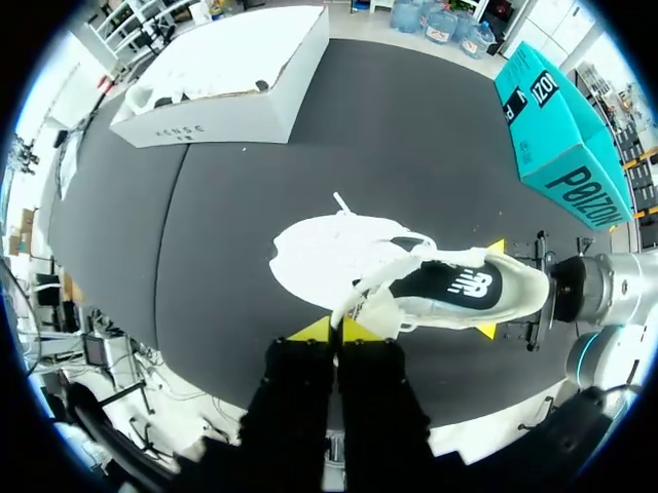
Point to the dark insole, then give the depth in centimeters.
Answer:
(458, 287), 20.5 centimeters

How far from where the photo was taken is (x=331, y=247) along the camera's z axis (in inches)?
9.54

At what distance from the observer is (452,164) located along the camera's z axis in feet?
0.868

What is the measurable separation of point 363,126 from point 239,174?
18.7 cm

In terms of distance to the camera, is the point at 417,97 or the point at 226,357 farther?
the point at 417,97

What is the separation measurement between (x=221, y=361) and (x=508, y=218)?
1.548 feet

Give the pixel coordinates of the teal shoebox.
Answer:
[560, 135]

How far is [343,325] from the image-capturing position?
0.333 feet

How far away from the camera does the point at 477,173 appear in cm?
26.2

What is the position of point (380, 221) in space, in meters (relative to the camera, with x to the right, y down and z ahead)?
(0.057, -0.025, 0.255)

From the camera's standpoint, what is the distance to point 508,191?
25.7 cm

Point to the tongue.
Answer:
[355, 298]

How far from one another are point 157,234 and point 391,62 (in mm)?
516

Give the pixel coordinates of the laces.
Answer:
[340, 312]

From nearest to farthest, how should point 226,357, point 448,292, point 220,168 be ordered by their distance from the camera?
point 448,292
point 226,357
point 220,168

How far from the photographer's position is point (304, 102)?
284mm

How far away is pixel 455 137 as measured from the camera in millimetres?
271

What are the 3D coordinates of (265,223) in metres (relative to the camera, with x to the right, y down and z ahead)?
(-0.084, -0.023, 0.261)

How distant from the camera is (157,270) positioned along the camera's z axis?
10.17 inches

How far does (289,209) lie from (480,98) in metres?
0.427

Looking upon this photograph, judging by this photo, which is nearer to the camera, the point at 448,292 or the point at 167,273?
the point at 448,292
